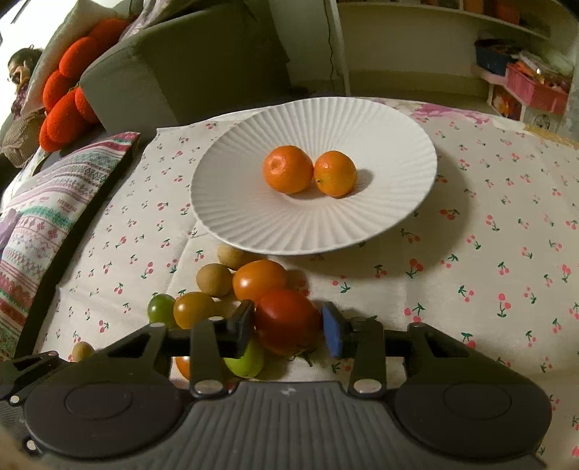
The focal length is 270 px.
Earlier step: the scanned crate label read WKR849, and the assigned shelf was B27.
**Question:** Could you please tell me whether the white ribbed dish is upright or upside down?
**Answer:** Upright, facing up

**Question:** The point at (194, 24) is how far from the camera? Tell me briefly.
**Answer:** The point at (194, 24) sits about 35.1 cm away.

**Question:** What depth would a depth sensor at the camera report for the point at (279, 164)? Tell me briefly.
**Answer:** 21.2 cm, roughly.

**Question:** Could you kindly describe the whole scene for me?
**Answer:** A black gripper reaches in from the bottom of the view toward a cluster of small orange, green and tan fruits on a white cloth with a small red floral print. Behind them is a white ribbed dish with two orange fruits in it. In the background there are a dark grey chair-like shape, some cushions with orange round decorations, and shelves with assorted items.

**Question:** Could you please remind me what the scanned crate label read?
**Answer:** The scanned crate label read WKR849.

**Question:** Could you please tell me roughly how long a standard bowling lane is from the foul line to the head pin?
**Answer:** About 18 metres (60 feet)

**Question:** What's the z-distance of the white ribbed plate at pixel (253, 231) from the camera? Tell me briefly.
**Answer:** About 18.2 cm.

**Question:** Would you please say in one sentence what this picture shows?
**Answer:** A dark gripper is closing around a round orange-red fruit on a patterned tablecloth, next to a white dish holding two small orange fruits.

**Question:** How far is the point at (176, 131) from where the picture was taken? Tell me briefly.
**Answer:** About 37.7 cm.

